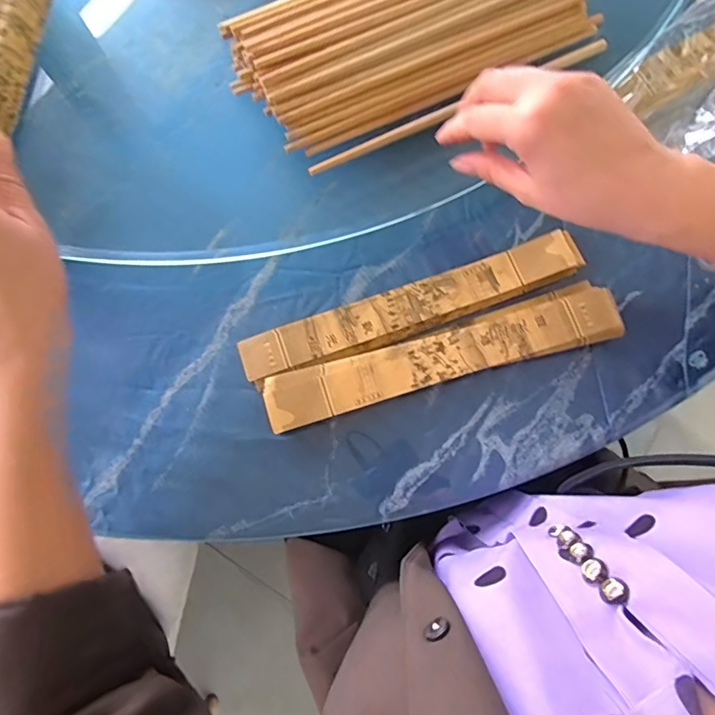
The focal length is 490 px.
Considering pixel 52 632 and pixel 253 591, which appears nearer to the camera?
pixel 52 632

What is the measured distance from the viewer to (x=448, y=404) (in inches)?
14.74

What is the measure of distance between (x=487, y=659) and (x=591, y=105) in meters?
0.278

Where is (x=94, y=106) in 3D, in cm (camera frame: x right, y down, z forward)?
(-21.9, -20.9, 41.1)

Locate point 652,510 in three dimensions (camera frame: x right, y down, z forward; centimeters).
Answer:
(15.3, 8.0, 25.7)

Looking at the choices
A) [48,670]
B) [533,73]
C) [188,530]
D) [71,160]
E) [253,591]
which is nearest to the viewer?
[48,670]

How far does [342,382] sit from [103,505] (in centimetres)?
19.7

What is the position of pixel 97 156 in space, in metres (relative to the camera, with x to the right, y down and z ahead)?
(-0.212, -0.164, 0.404)

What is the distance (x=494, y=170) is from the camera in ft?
1.046

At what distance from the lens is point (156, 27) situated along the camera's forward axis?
43.1 cm

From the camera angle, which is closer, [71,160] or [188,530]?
[188,530]

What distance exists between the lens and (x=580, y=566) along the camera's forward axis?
0.238 m

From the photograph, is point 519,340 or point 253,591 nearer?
point 519,340

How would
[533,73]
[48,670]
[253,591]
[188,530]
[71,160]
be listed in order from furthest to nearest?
1. [253,591]
2. [71,160]
3. [188,530]
4. [533,73]
5. [48,670]

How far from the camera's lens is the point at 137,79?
42.3 centimetres

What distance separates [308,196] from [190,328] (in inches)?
5.75

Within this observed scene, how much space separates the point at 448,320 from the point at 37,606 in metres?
0.313

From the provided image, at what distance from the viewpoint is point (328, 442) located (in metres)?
0.369

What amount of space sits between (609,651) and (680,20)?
0.524m

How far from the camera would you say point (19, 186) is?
0.977ft

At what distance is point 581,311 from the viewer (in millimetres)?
364

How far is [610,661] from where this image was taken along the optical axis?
0.196m

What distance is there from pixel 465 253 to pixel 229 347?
203 millimetres
